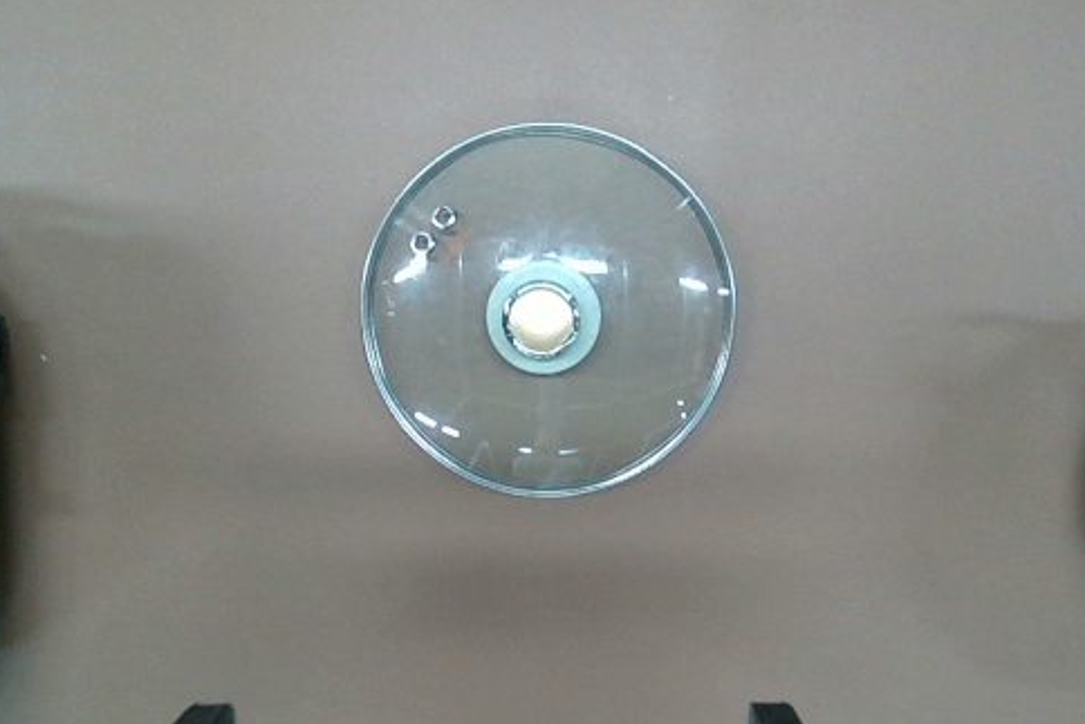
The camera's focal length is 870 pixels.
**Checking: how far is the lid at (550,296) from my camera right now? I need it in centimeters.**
50.7 cm

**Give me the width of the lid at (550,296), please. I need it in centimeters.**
23.9 cm

